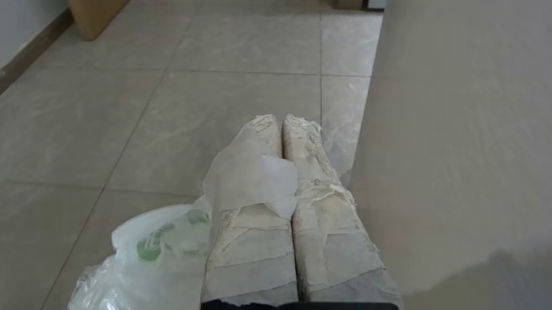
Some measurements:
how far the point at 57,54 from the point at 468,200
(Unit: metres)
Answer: 1.72 m
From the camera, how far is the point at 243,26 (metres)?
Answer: 1.69 m
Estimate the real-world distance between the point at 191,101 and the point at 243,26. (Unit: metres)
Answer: 0.58 m
